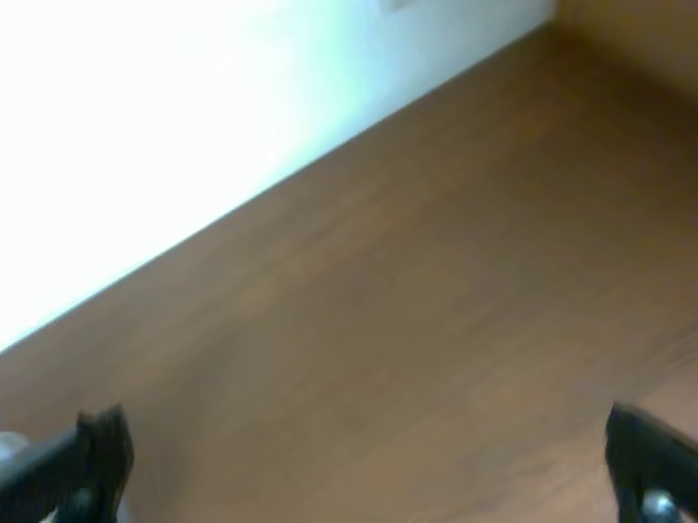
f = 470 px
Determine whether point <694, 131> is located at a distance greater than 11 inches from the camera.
Yes.
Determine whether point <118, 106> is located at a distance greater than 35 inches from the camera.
No.
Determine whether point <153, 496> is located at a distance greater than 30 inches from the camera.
No.
